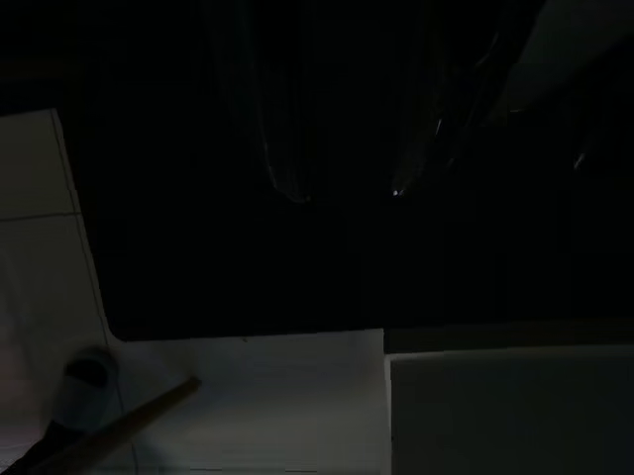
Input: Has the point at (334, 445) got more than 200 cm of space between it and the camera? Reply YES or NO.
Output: NO
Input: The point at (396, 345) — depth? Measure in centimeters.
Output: Estimated at 60 cm.
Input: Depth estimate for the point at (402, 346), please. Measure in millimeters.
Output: Estimated at 591 mm.
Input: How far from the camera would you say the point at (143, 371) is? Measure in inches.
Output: Roughly 29 in from the viewpoint.
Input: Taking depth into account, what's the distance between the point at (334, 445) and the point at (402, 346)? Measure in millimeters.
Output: Approximately 279 mm.
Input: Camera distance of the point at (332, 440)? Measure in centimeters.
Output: The point at (332, 440) sits about 72 cm away.
